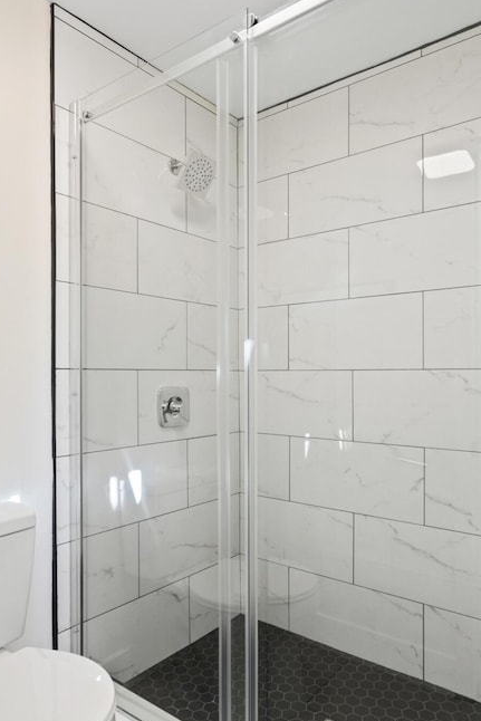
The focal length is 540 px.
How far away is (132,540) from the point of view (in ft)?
5.97

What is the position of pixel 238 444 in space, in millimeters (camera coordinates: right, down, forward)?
(-5, 240, 1513)

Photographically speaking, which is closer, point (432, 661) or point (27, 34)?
point (432, 661)

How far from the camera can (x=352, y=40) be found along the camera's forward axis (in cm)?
150

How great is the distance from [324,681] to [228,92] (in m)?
1.71

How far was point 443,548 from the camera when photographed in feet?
4.84

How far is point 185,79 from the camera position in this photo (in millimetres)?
1691

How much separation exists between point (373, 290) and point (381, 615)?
0.96 metres

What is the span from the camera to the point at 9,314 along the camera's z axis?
1704 millimetres

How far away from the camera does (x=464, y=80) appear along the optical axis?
149 centimetres

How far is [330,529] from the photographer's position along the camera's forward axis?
159 cm

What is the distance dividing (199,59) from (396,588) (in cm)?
168

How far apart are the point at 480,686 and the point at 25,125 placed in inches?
84.0

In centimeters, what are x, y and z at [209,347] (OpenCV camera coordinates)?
(-9, -4, 159)

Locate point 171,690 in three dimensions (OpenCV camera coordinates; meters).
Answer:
(-0.21, 1.03, 1.66)

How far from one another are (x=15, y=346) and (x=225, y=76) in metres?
1.03

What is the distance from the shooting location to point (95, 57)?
1.95 metres

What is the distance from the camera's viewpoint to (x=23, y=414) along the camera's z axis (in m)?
1.73

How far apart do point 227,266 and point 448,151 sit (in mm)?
707

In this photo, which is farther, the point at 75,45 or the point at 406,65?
the point at 75,45
